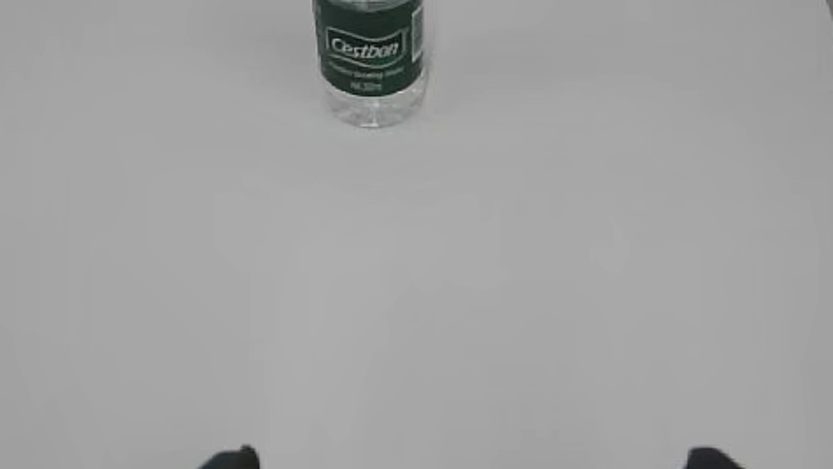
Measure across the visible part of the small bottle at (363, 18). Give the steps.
True size ≈ 5.5 cm
Edge pixels: (315, 19), (421, 18)
Size in the image = √((421 − 315)² + (19 − 18)²) = 106 px
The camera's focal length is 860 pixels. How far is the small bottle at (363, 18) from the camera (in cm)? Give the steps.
Depth = focal length × true size / size in the image = 860 × 5.5 / 106 = 44.6 cm
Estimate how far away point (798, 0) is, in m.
0.582
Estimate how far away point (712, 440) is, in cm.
37.7
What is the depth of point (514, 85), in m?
0.519
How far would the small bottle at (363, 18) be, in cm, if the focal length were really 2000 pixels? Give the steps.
Depth = focal length × true size / size in the image = 2000 × 5.5 / 106 = 103.8 cm
